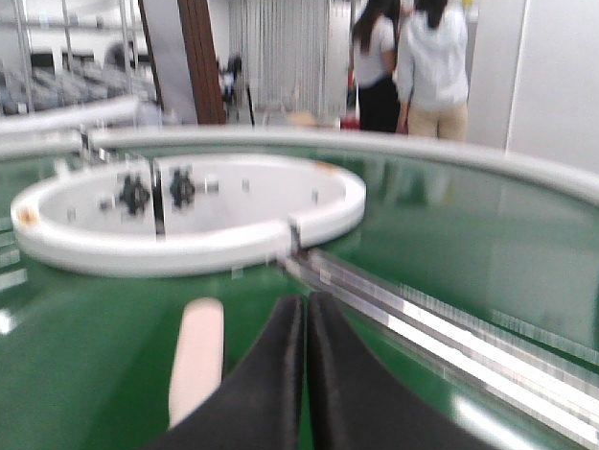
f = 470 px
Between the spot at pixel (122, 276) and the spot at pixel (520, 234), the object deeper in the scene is the spot at pixel (520, 234).
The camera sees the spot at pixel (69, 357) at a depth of 47.0 cm.
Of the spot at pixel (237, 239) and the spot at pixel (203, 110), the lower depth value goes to the spot at pixel (237, 239).
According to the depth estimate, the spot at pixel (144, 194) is 105.4 cm from the camera.
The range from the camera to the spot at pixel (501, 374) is 45.2 cm.
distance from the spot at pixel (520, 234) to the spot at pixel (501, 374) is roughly 42.5 cm
